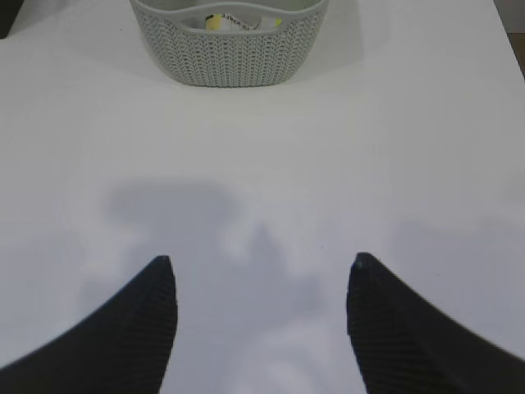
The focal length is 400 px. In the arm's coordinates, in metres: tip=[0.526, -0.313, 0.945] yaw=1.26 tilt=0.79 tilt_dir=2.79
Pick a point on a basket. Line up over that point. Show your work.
Basket: at (199, 57)
Spot straight below the gripper: (247, 306)
Gap right in the image ≈ -0.037 m
Gap up in the image ≈ 0.181 m
Image right, in the arm's axes = (cos(yaw), sin(yaw)) = (cos(1.26), sin(1.26)) = (0.306, 0.952)
Image up, in the arm's axes = (-sin(yaw), cos(yaw)) = (-0.952, 0.306)
Move = gap right · image right + gap up · image up = -0.037 · (0.306, 0.952) + 0.181 · (-0.952, 0.306) = (-0.184, 0.020) m
New position = tip + move = (0.526, -0.313) + (-0.184, 0.020) = (0.342, -0.293) m
Length of the move = √((-0.184)² + 0.020²) = 0.185 m
Lined up already (within 0.02 m)? 0.185 ≥ 0.02, so no
